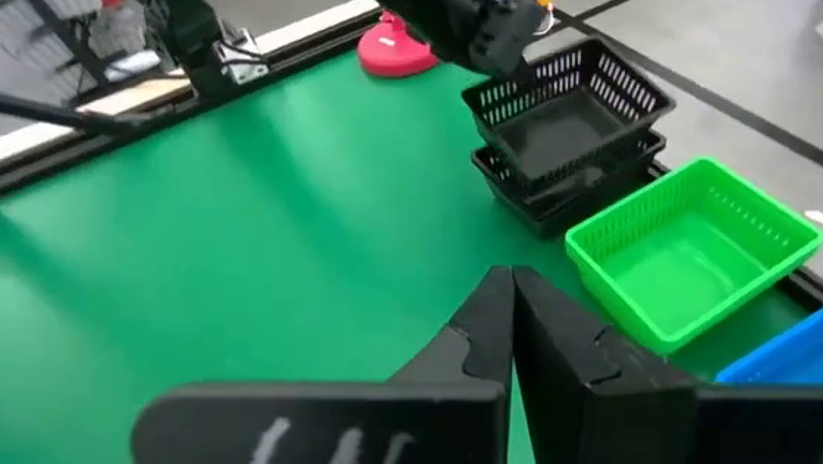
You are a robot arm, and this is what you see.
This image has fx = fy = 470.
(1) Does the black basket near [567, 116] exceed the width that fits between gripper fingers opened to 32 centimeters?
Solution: no
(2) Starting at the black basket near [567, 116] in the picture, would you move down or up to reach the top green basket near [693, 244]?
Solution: down
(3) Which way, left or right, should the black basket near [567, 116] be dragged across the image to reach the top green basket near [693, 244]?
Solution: right
